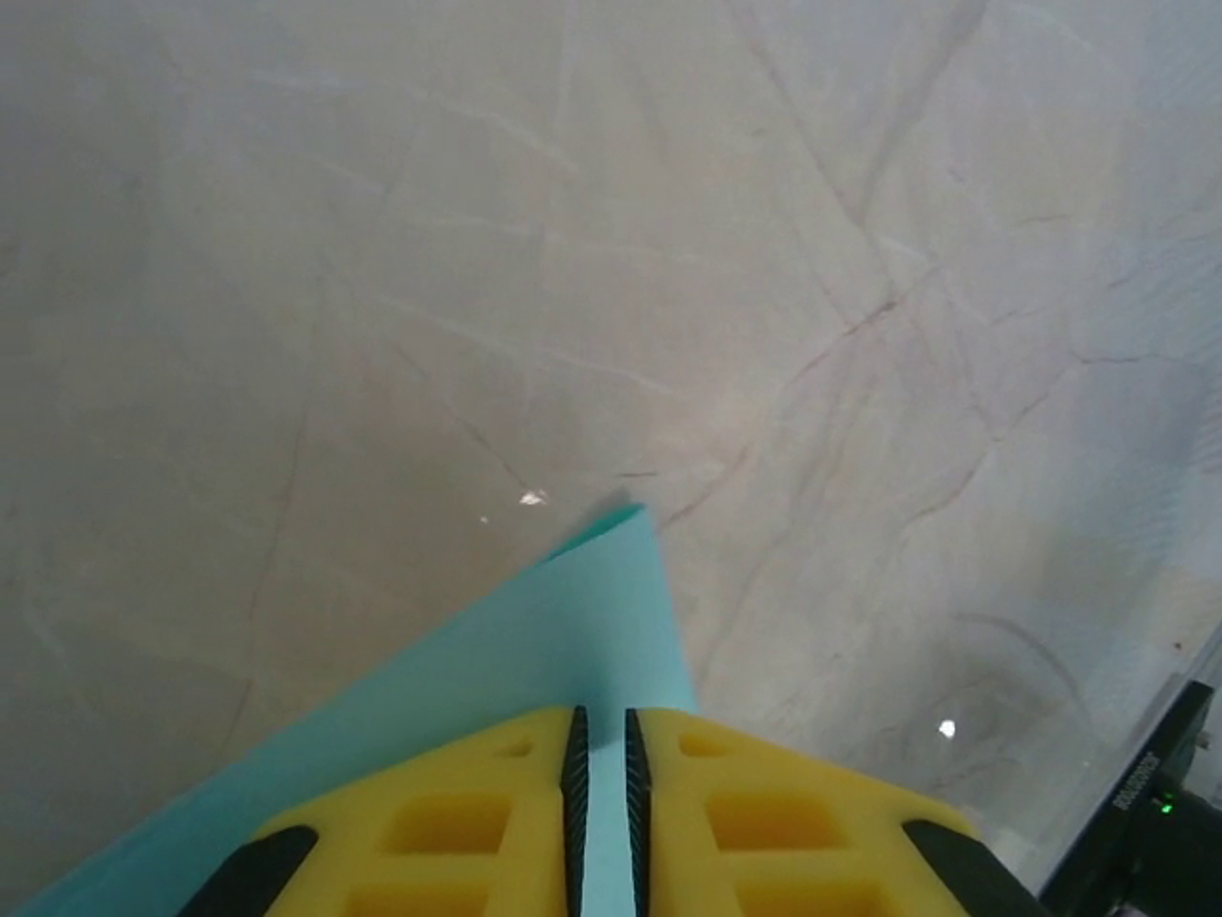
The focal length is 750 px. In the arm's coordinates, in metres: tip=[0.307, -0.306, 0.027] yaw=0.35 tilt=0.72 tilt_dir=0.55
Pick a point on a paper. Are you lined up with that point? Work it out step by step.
Paper: pixel (554, 631)
Going straight down, the gripper lands at: (584, 727)
Error right in the image ≈ -0.005 m
Error up in the image ≈ 0.017 m
Image right, in the arm's axes = (cos(yaw), sin(yaw)) = (cos(0.35), sin(0.35)) = (0.939, 0.343)
Image up, in the arm's axes = (-sin(yaw), cos(yaw)) = (-0.343, 0.939)
Move = error right × image right + error up × image up = -0.005 × (0.939, 0.343) + 0.017 × (-0.343, 0.939) = (-0.011, 0.014) m
Goal = tip + move = (0.307, -0.306) + (-0.011, 0.014) = (0.296, -0.292) m
Length of the move = √((-0.011)² + 0.014²) = 0.018 m
Lined up (within 0.02 m)? 0.018 < 0.02, so yes
